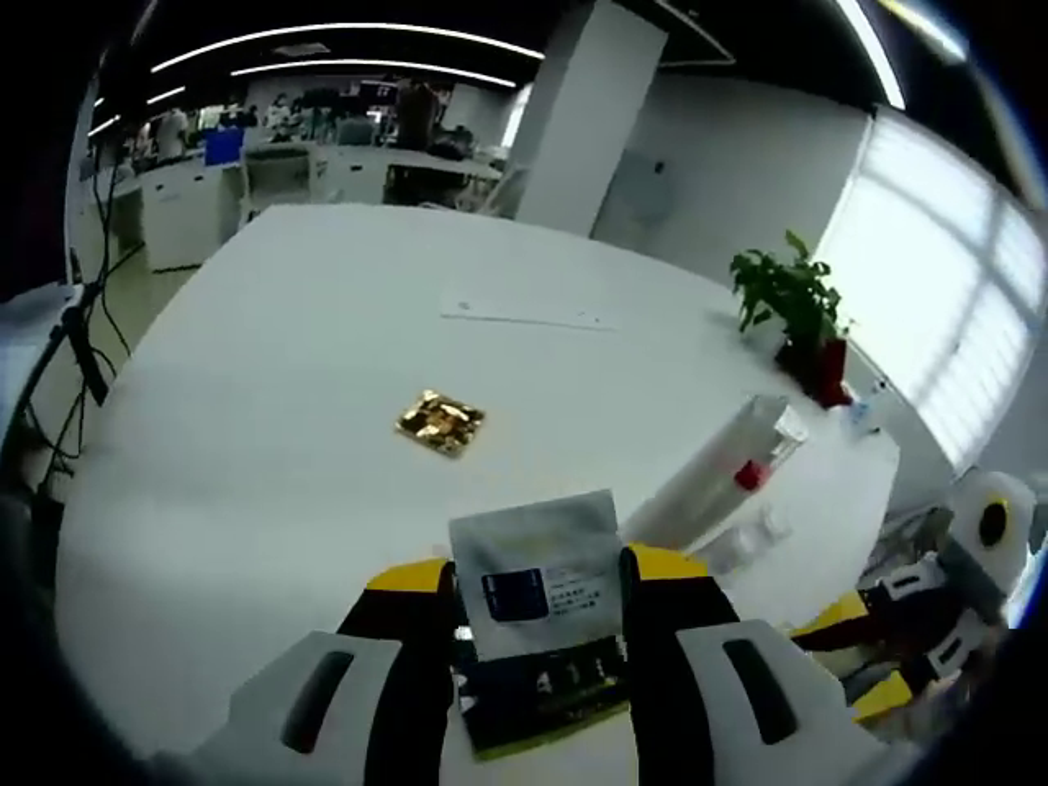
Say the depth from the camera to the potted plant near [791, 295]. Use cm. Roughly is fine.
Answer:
68 cm
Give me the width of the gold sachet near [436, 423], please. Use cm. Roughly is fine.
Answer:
6 cm
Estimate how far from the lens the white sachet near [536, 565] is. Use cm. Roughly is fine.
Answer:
9 cm
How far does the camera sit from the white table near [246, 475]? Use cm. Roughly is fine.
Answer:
20 cm
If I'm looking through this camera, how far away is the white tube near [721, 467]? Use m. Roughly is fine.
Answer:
0.15 m
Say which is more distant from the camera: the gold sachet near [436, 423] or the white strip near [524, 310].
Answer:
the white strip
